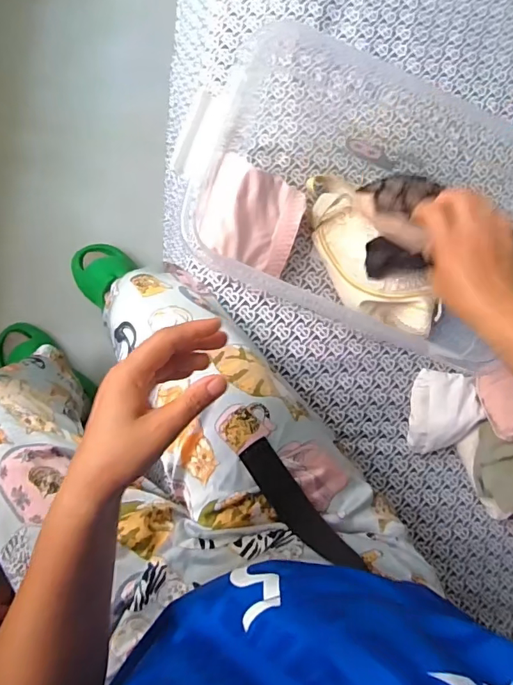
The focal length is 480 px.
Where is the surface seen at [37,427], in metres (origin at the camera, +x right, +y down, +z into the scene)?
(-0.241, 0.094, 0.523)

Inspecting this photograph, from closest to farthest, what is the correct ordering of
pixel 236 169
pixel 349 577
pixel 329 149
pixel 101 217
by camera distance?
pixel 349 577
pixel 236 169
pixel 329 149
pixel 101 217

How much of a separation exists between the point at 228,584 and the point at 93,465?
14.6cm

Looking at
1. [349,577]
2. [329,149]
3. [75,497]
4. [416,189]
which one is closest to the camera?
[75,497]

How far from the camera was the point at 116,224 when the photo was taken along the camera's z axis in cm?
109.6

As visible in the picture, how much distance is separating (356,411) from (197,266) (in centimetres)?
27.1

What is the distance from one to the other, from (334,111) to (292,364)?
328 millimetres

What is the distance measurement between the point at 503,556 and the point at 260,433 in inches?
16.01

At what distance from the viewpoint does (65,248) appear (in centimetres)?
107.8

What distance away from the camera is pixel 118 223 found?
109.8 centimetres

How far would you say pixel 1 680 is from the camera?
0.983 ft

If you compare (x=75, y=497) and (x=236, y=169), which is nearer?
(x=75, y=497)

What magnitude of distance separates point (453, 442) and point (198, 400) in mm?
407

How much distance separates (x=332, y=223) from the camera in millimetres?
573

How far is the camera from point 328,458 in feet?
1.60

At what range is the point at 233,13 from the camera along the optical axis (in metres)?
0.61

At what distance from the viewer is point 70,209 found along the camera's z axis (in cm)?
107.4

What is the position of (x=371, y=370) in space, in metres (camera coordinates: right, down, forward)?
(0.147, 0.036, 0.608)

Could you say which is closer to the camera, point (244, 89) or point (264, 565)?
point (264, 565)

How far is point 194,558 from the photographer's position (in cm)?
44.9

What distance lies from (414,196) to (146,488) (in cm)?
43.7

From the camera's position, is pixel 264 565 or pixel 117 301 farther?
pixel 117 301

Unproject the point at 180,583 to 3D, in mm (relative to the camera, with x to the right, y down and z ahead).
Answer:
(-72, 227, 449)
